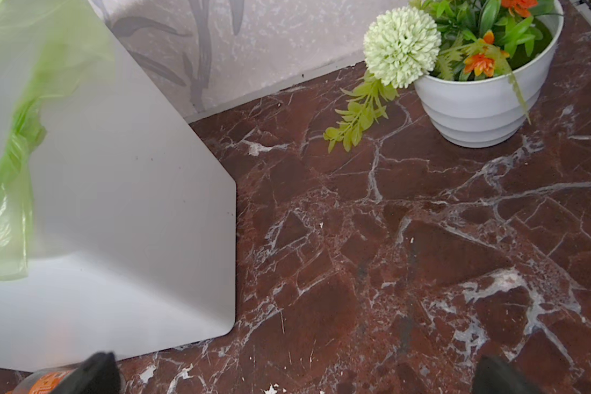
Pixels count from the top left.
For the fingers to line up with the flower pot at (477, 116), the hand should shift 0.177 m to the right.
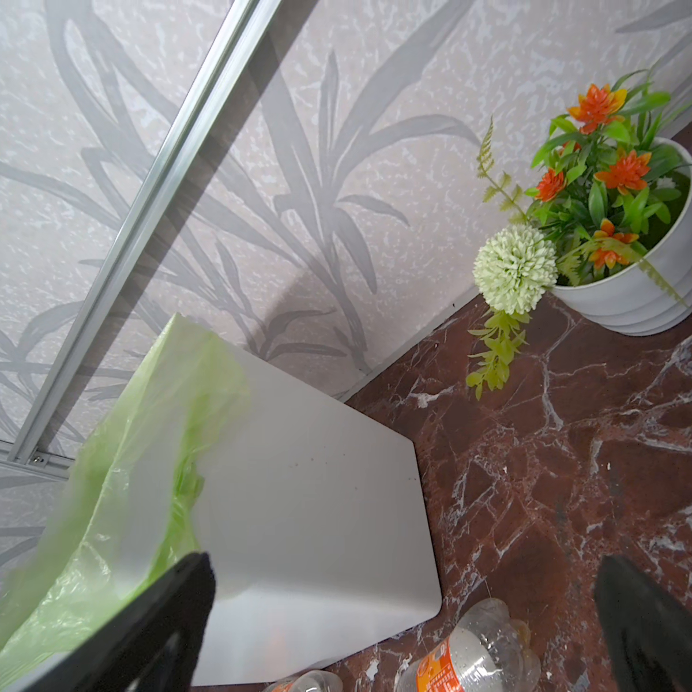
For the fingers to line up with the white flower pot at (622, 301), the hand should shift 0.174 m to the right.
